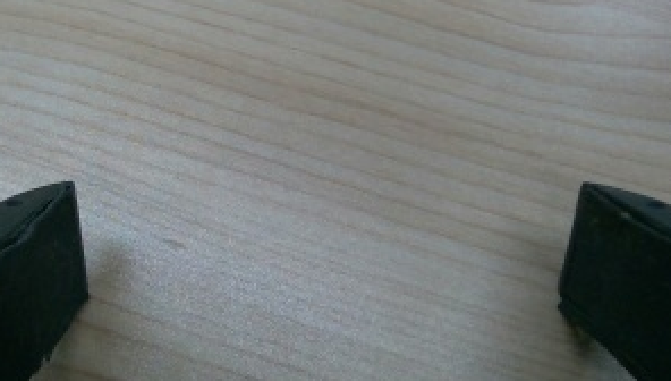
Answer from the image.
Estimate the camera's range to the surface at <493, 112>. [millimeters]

117 mm

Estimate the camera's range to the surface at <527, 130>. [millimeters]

116 mm

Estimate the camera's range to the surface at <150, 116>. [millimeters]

108 mm

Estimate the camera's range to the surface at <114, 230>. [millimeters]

97 mm

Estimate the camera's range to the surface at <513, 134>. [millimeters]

115 mm

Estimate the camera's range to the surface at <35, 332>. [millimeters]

67 mm

